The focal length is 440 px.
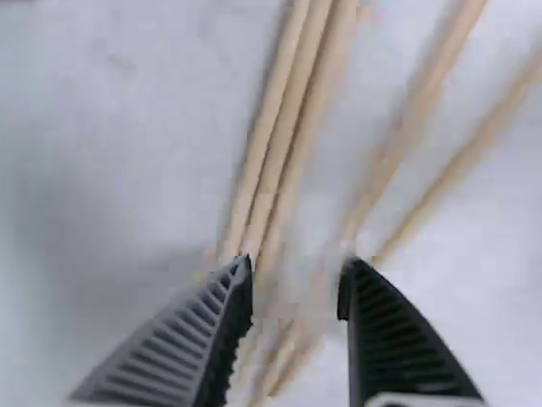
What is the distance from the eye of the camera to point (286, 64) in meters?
0.128

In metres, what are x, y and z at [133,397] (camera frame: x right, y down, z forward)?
(-0.025, 0.035, 0.080)

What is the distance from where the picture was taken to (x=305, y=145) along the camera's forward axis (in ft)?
0.448

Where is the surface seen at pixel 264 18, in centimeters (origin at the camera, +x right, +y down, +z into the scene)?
(-0.2, -5.3, 12.5)

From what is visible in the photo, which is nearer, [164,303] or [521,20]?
[521,20]

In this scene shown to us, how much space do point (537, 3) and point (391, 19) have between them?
0.128ft

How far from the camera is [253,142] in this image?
0.137 m

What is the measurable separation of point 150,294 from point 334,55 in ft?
0.338

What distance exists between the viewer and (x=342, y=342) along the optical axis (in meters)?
0.161

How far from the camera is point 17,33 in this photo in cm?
13.2

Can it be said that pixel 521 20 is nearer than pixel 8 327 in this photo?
Yes

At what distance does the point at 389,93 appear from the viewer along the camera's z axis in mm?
129

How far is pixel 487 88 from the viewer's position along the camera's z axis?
0.126 m

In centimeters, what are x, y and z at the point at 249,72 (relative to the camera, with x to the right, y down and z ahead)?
(-0.6, -3.9, 13.0)

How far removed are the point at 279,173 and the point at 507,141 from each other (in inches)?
2.73

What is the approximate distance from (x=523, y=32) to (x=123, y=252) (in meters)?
0.142

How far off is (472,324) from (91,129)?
143 millimetres

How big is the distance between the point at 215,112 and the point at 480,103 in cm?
7.9

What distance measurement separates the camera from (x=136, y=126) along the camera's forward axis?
13.9 cm

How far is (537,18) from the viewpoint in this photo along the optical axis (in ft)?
0.390
